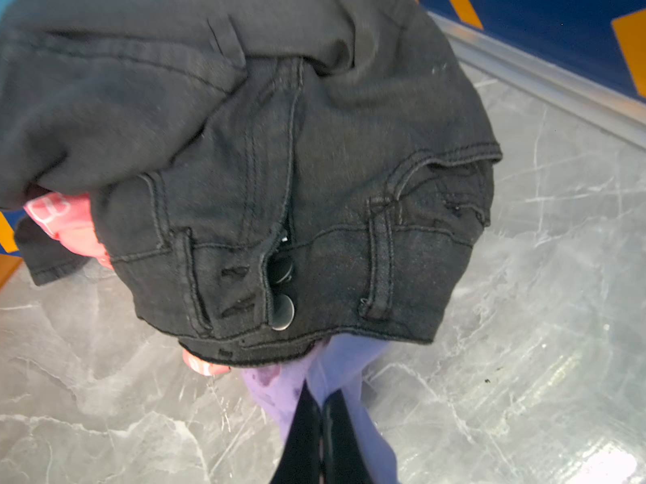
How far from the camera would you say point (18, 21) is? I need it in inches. About 7.2 in from the camera.
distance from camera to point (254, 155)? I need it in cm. Approximately 17.7 cm.
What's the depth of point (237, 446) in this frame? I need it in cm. 21.7 cm, roughly.
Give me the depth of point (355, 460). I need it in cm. Point (355, 460) sits about 6.2 cm away.
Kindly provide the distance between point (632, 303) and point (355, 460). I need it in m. Somewhere around 0.193 m.
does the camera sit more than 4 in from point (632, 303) yep
